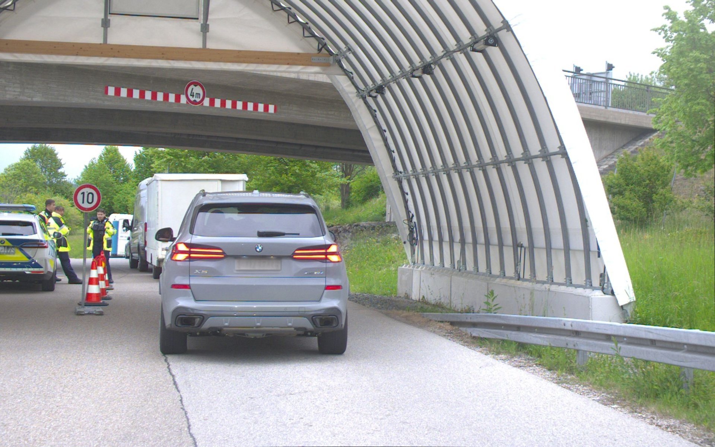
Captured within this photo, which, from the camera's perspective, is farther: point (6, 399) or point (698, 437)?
point (6, 399)

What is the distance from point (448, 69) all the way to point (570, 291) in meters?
4.80

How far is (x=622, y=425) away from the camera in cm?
952

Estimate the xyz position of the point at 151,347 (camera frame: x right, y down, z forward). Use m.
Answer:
(-2.30, 1.44, 14.39)

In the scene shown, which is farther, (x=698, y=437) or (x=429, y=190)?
(x=429, y=190)

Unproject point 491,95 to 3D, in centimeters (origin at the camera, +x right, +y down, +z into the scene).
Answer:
(202, -182, 1898)

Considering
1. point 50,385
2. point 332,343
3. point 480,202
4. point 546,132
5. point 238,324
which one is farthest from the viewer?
point 480,202

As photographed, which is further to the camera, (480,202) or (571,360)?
(480,202)

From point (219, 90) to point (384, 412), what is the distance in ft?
96.8

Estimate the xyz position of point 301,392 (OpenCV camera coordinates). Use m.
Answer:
(-0.47, 1.48, 10.96)

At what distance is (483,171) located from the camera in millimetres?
20654

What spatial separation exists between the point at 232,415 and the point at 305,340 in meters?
3.71

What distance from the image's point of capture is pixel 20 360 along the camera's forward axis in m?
13.0

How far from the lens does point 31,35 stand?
24246mm

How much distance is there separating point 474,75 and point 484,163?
1937mm

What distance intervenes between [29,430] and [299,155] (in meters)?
45.4

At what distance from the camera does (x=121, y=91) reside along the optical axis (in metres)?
36.6

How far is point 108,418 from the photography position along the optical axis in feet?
30.8

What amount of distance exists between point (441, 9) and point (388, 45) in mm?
3779

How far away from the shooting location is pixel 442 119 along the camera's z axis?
868 inches

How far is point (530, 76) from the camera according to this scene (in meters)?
17.1

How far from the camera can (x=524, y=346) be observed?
1447 centimetres

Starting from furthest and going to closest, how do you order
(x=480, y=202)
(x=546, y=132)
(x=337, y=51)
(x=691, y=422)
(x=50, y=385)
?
1. (x=337, y=51)
2. (x=480, y=202)
3. (x=546, y=132)
4. (x=50, y=385)
5. (x=691, y=422)
